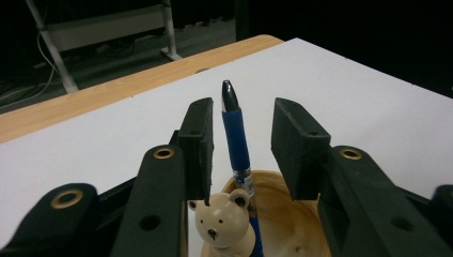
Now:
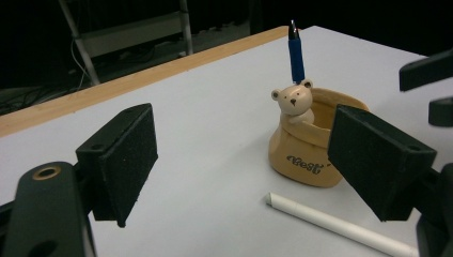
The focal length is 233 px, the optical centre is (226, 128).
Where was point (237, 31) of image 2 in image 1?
[225, 27]
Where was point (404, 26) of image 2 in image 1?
[396, 39]
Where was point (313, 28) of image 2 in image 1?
[296, 40]
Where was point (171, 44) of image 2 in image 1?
[153, 38]
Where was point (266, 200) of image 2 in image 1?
out of view
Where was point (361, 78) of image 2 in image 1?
[344, 116]
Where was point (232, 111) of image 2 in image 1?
hidden
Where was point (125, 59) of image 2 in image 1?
[103, 53]
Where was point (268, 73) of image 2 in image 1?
hidden
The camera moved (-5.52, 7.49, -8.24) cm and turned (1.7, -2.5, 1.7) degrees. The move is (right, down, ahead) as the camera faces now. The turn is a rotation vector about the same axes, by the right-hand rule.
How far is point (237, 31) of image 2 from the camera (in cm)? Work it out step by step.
Same point in image 1: (225, 27)
Lens distortion: small
With the camera's turn undone = (225, 27) rotated by (-1.7, 2.5, -1.7) degrees = (232, 35)
Parallax in x = 232 − 237 = -5 px, too small to triangulate
Depth ≈ 238.1 cm
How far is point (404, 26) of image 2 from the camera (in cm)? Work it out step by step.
Same point in image 1: (396, 39)
Lens distortion: small
With the camera's turn undone = (396, 39) rotated by (-1.7, 2.5, -1.7) degrees = (407, 39)
Parallax in y = 39 − 26 = 13 px
Pixels from centre = 39 − 128 = -89 px
Depth = (focal length × move down − pixels from centre × move ahead) ÷ parallax = (233 × 7.49 − (-89) × (-8.24)) ÷ 13 = (1745.17 − 733.36) ÷ 13 = 1011.81 ÷ 13 = 77.8 cm
